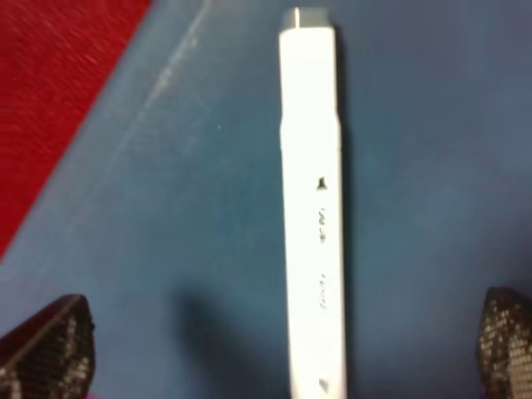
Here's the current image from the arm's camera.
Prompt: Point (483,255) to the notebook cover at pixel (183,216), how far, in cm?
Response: About 8.8 centimeters, straight-line.

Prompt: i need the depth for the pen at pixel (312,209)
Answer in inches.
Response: Depth: 5.1 inches.

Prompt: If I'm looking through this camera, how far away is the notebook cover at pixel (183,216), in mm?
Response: Somewhere near 150 millimeters.

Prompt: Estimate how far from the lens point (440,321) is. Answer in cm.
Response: 15.0 centimeters.

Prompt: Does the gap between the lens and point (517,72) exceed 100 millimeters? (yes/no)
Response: yes

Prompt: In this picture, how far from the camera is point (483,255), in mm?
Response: About 145 millimeters from the camera.

